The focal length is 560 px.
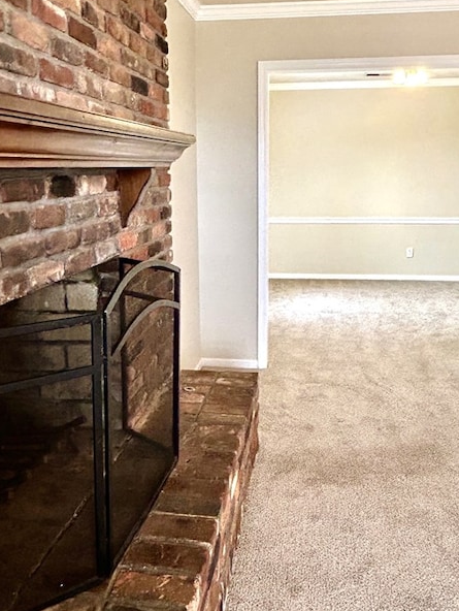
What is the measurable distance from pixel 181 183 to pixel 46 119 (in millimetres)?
2224

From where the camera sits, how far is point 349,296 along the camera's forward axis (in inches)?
240

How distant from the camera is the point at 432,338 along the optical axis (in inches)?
180

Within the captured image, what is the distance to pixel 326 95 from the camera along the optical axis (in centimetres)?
654

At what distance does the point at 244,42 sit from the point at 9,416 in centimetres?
295

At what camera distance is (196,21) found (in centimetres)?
340

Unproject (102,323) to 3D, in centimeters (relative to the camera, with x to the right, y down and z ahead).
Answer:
(-29, 4, 129)

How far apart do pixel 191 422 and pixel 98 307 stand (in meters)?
0.94

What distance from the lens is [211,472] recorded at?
193 centimetres

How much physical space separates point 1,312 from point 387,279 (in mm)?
6218

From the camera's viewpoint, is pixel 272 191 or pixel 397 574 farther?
pixel 272 191

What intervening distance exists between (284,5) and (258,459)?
261 cm

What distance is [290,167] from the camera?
22.4 feet

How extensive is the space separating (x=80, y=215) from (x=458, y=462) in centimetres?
208

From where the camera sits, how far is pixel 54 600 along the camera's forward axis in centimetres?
135

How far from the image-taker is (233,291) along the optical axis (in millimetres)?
3822

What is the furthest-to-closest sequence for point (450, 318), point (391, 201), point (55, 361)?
point (391, 201) → point (450, 318) → point (55, 361)

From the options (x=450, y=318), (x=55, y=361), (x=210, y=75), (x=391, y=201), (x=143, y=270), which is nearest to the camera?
(x=55, y=361)

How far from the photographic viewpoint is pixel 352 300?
5908 mm

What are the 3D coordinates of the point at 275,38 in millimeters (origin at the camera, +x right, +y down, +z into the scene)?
(289, -1658, 3402)

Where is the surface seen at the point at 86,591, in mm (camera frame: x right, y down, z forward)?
(-346, 688, 1393)

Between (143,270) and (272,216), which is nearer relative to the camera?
(143,270)
